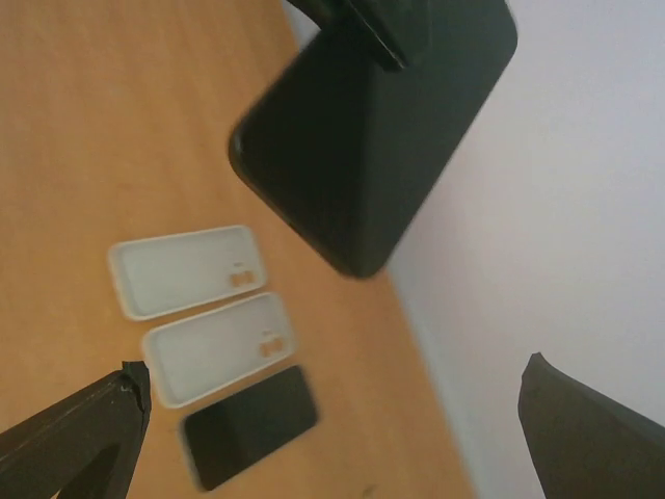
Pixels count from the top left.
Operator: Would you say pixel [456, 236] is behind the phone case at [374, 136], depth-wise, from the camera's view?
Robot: Yes.
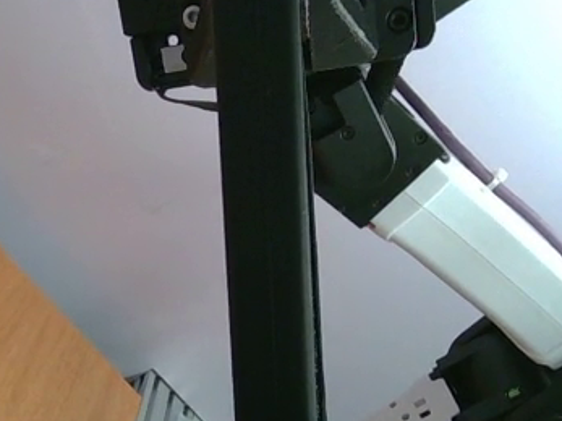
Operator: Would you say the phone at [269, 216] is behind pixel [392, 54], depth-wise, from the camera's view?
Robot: No.
